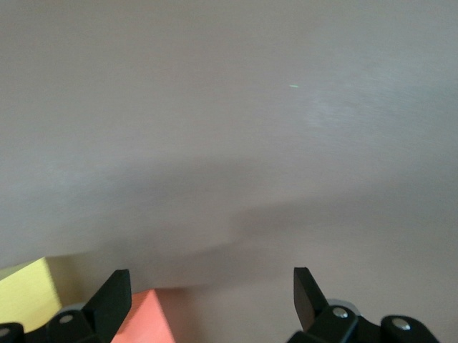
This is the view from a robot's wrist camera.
how far is the orange block seen at x=139, y=319 away from the gripper tips
Give it in cm.
roughly 9.5 centimeters

